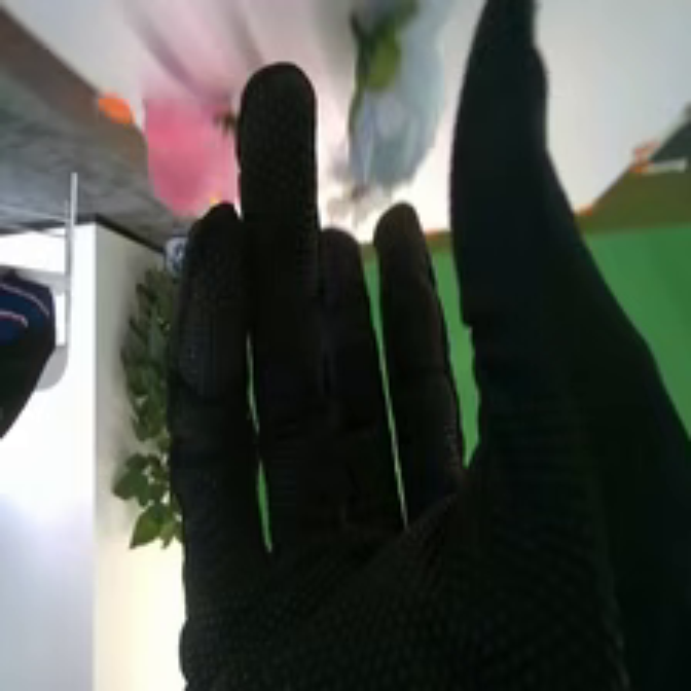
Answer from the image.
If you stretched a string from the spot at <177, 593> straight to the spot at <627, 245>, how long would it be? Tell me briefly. ~3396 mm
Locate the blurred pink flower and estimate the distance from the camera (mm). <186, 152>, 156 mm
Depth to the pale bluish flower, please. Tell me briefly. Roughly 136 mm.
